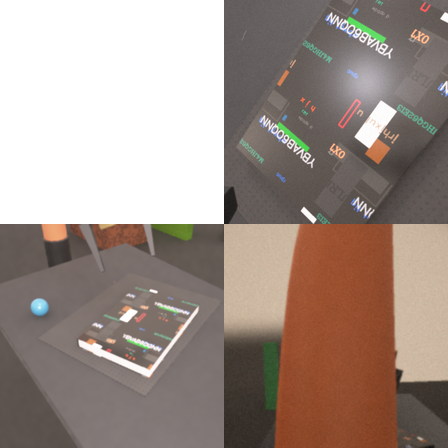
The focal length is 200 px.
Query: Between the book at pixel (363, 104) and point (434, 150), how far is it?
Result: Somewhere around 8.3 cm.
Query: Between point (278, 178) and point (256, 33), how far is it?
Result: Somewhere around 19.0 cm.
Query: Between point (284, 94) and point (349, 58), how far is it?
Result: Somewhere around 8.1 cm.
